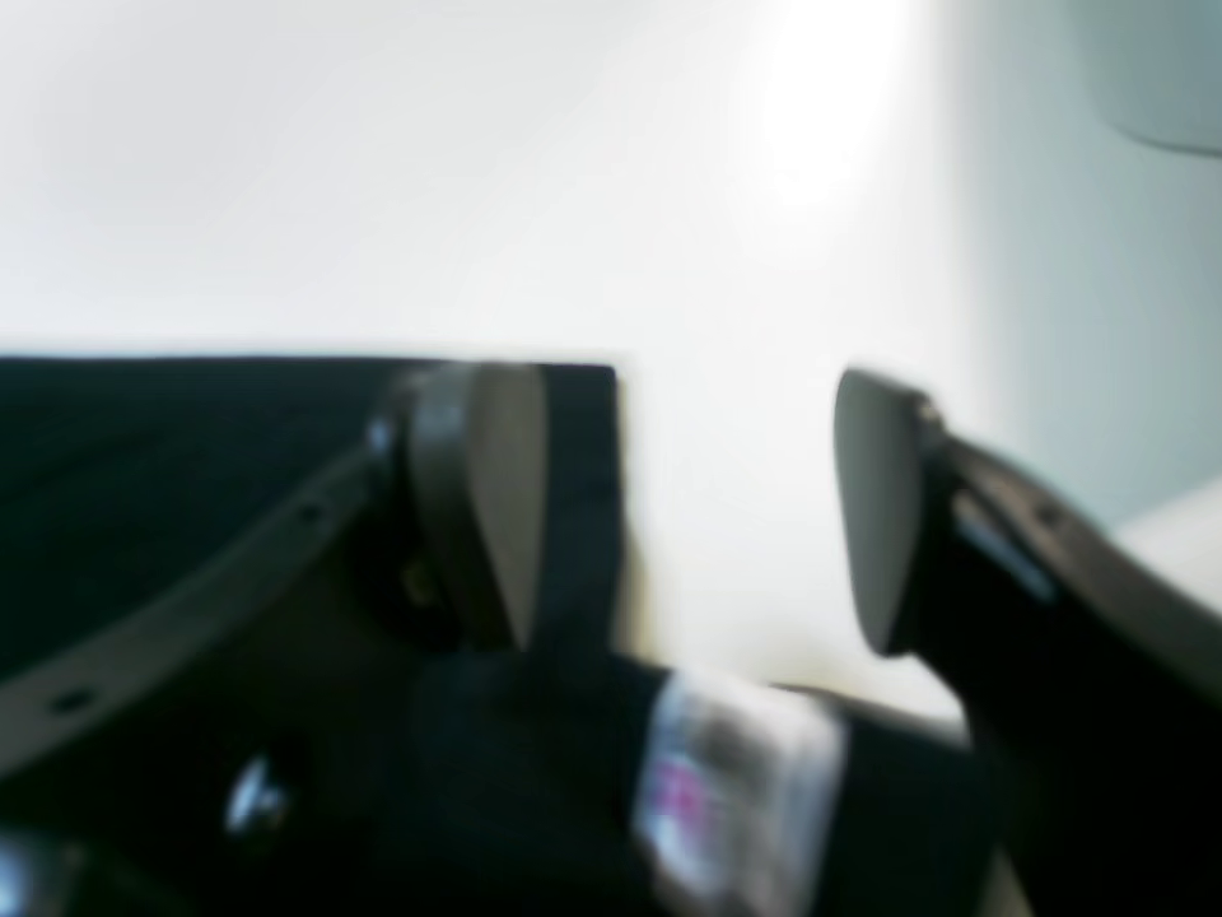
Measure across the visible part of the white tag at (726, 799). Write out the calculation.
Real size ≈ 4.4 cm
Edge pixels: (637, 781), (830, 822)
Size in pixels = √((830 − 637)² + (822 − 781)²) = 197 px
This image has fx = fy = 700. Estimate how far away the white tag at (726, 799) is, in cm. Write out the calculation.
Distance from the camera = focal length × real size / size in pixels = 700 × 4.4 / 197 = 15.6 cm
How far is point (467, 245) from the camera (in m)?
0.218
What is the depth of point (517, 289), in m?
0.213
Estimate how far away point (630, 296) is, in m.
0.215
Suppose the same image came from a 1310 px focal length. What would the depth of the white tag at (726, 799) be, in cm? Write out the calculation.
Distance from the camera = focal length × real size / size in pixels = 1310 × 4.4 / 197 = 29.3 cm
